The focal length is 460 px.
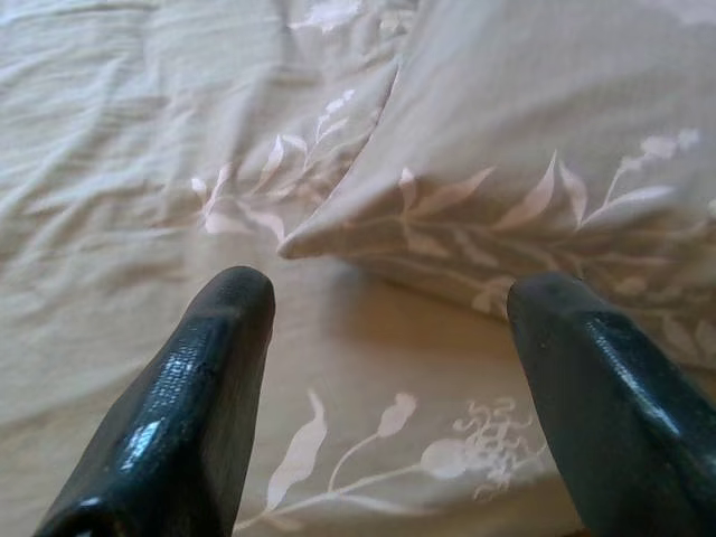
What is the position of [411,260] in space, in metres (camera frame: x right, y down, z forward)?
(0.032, -0.004, 0.288)

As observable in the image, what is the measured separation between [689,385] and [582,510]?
0.104ft

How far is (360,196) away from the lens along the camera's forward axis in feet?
0.873

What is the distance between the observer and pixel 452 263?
28.2 centimetres

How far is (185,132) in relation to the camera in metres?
0.382

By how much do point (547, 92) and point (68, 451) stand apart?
14.12 inches

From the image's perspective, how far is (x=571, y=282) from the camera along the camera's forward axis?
90mm

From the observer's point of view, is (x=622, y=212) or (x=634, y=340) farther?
(x=622, y=212)

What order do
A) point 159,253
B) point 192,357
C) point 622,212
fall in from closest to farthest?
point 192,357 < point 622,212 < point 159,253

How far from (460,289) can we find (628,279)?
97 mm

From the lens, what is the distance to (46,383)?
289 millimetres

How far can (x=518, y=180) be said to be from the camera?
0.243 metres

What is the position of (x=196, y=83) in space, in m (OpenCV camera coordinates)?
(-0.149, -0.166, 0.412)

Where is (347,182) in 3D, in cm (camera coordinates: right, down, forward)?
(-0.9, -5.5, 30.2)

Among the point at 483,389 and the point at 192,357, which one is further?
the point at 483,389

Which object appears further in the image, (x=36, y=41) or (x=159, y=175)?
(x=36, y=41)

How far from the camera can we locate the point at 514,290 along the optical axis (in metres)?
0.102

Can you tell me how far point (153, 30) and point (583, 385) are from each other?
50.7cm

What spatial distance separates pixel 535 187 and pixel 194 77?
328 mm

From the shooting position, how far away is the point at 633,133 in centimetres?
24.9

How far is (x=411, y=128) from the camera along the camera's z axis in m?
0.276

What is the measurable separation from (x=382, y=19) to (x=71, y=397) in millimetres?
430

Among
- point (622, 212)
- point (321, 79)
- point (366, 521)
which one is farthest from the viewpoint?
point (321, 79)
